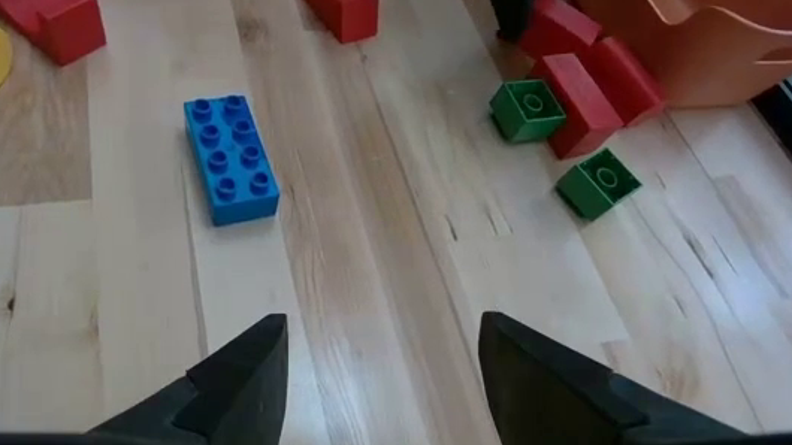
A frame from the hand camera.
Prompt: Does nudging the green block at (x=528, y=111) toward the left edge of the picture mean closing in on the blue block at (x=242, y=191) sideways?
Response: Yes.

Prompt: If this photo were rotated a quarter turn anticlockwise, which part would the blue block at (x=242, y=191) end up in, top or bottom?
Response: Bottom.

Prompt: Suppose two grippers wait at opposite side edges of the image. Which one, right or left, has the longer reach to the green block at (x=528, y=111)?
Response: Left.

